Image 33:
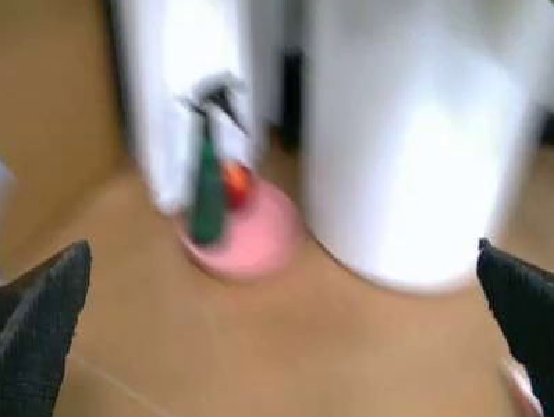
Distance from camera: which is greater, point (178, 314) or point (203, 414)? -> point (178, 314)
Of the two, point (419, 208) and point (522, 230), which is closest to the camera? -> Point (419, 208), by the look of it.
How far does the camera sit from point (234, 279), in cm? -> Depth: 74.6 centimeters.
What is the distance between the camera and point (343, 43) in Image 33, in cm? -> It's about 64.0 centimeters away.
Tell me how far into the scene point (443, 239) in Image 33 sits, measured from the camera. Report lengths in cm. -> 70.4 centimeters from the camera.
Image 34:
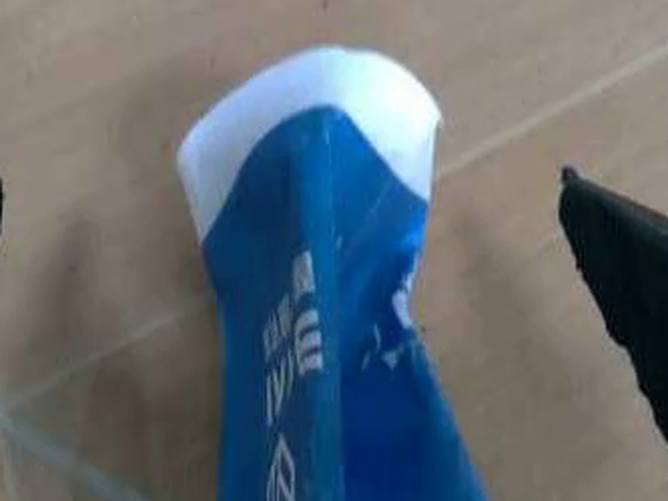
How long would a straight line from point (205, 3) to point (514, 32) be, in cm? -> roughly 9.1 centimeters
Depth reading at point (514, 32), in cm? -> Somewhere near 19.8 centimeters.
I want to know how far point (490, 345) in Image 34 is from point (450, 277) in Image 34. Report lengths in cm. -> That's roughly 1.5 centimeters.
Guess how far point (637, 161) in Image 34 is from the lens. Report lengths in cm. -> The depth is 18.9 centimeters.
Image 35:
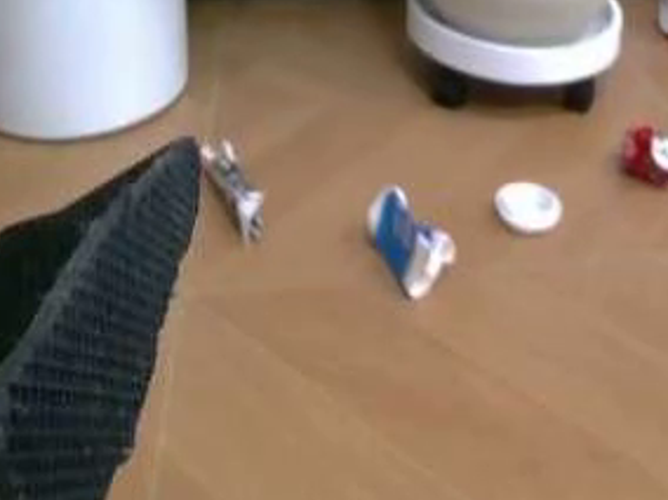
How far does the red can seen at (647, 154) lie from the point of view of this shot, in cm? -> It's 108.1 centimeters away.
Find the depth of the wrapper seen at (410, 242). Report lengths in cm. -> Depth: 94.6 centimeters.
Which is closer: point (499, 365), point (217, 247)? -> point (499, 365)
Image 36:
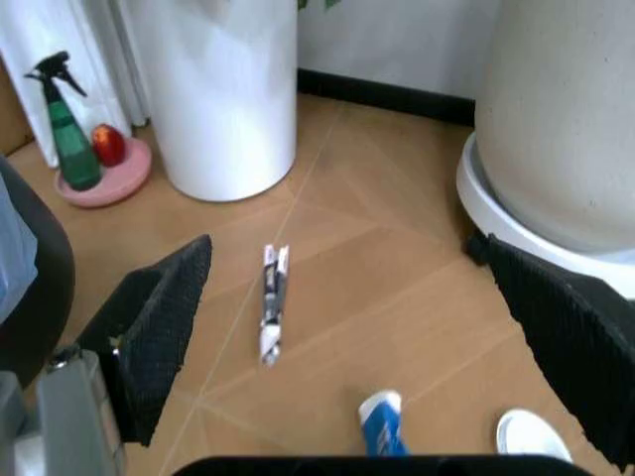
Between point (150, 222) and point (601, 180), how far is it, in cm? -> Best guess: 80.2 centimeters.
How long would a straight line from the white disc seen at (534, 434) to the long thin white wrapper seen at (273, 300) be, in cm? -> About 39.8 centimeters.
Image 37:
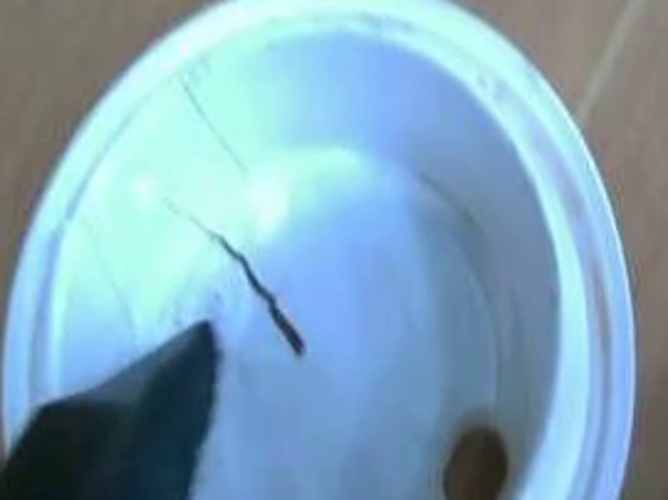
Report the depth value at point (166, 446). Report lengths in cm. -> 10.7 centimeters.
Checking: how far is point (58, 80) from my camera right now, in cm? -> Somewhere near 16.4 centimeters.
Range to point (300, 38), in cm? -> The depth is 13.2 centimeters.
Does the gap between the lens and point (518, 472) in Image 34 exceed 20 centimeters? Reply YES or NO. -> NO
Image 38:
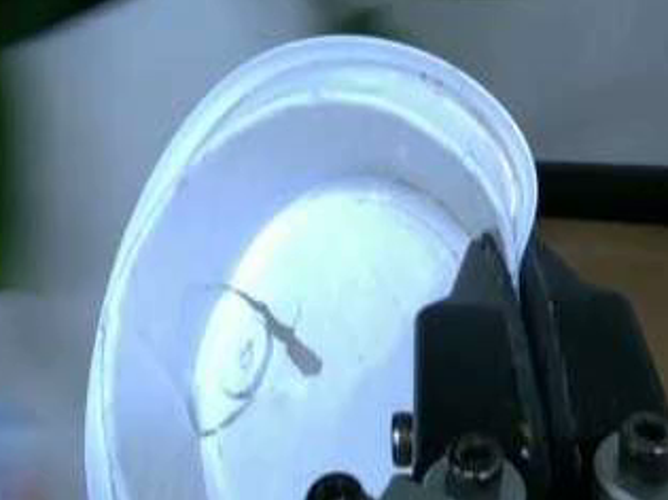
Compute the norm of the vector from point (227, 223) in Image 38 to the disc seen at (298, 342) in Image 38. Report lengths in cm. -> Just about 3.1 centimeters.
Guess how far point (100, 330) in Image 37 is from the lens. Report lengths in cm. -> Approximately 13.1 centimeters.
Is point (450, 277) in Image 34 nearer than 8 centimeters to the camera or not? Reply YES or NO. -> NO
